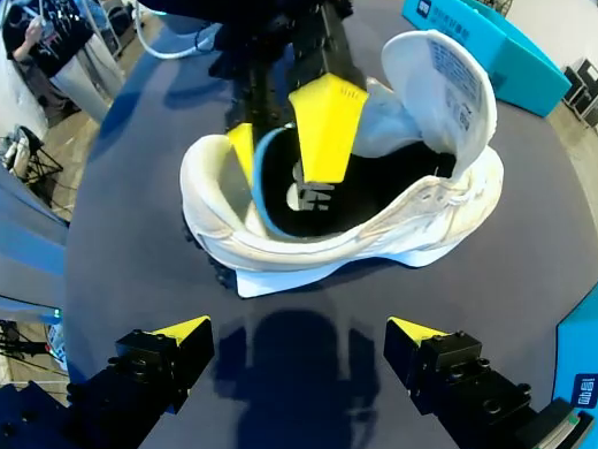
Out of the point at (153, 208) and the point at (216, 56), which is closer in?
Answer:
The point at (153, 208).
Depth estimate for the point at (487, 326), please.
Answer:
Roughly 6.9 in.
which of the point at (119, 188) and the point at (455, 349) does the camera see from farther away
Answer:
The point at (119, 188).
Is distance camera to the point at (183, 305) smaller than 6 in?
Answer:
No.
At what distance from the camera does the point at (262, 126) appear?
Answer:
Roughly 4.5 in.
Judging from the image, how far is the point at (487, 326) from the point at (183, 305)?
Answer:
Roughly 11.6 in.
